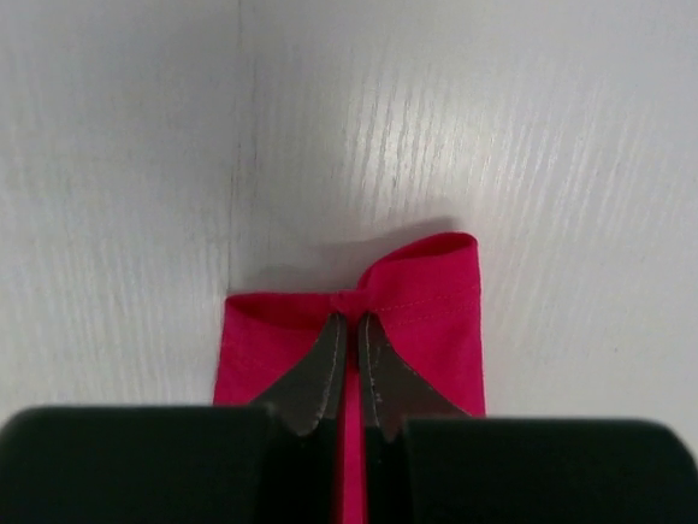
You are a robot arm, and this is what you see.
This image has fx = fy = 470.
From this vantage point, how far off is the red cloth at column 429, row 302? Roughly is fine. The red cloth at column 429, row 302 sits about 6 inches away.
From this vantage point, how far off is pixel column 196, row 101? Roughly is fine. Pixel column 196, row 101 sits about 5 inches away.
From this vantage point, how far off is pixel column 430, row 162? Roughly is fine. Pixel column 430, row 162 sits about 6 inches away.
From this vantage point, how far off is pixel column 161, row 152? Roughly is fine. Pixel column 161, row 152 sits about 6 inches away.
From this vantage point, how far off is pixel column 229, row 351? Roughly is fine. Pixel column 229, row 351 sits about 7 inches away.
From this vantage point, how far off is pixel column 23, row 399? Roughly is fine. Pixel column 23, row 399 sits about 7 inches away.
